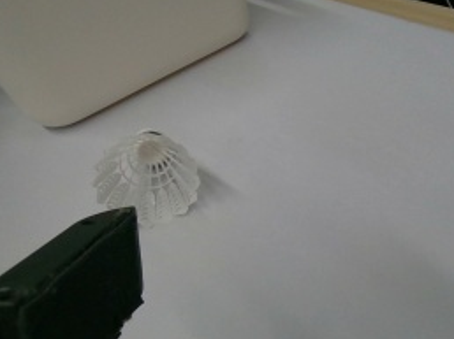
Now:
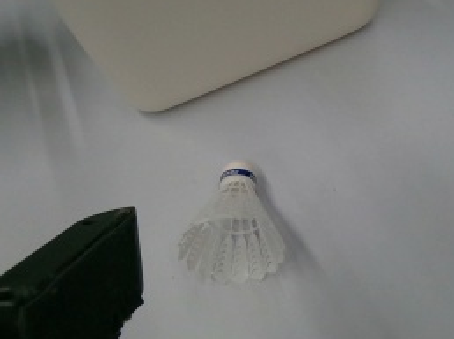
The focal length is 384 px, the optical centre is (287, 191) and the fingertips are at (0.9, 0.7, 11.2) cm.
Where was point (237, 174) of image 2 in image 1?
[147, 135]
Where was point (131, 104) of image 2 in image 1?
[36, 119]
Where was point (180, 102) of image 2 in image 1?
[85, 116]
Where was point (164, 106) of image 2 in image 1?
[70, 120]
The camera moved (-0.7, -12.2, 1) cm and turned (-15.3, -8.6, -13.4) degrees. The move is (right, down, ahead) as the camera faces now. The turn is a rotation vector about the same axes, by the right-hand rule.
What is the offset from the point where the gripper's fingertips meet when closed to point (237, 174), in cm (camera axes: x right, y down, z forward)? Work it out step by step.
Same point in image 1: (147, 135)
Lens distortion: small
Corrected for the turn = (147, 135) rotated by (15.3, 8.6, 13.4) degrees = (229, 2)
Shift in y = 2 - 174 = -172 px
Pixels from centre = 2 - 191 = -189 px
Depth = (focal length * move down - pixels from centre * move ahead) / shift = (384 * (-12.2) - (-189) * 1) / (-172) = (-4684.8 - (-189)) / (-172) = -4495.8 / (-172) = 26.1 cm
Right of the camera = (x - centre x) * depth / focal length = (237 - 287) * 26.1 / 384 = -3.4 cm
Down from the camera = (y - centre y) * depth / focal length = (174 - 191) * 26.1 / 384 = -1.2 cm
From the fingertips = (right, down, depth) - fingertips = (-3.4, -1.2, 26.1) - (0.9, 0.7, 11.2) = (-4.3, -1.9, 14.9) cm
Between the fingers? no
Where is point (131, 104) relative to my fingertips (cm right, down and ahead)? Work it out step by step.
Same point in image 1: (36, 119)
Lens distortion: small
Corrected for the turn = (36, 119) rotated by (15.3, 8.6, 13.4) degrees = (125, -37)
Shift in y = -37 - 104 = -141 px
Pixels from centre = -37 - 191 = -228 px
Depth = (focal length * move down - pixels from centre * move ahead) / shift = (384 * (-12.2) - (-228) * 1) / (-141) = (-4684.8 - (-228)) / (-141) = -4456.8 / (-141) = 31.6 cm
Right of the camera ≈ -13.0 cm
Down from the camera ≈ -7.2 cm
From the fingertips = (right, down, depth) - fingertips = (-13.0, -7.2, 31.6) - (0.9, 0.7, 11.2) = (-13.9, -7.9, 20.4) cm
Between the fingers? no
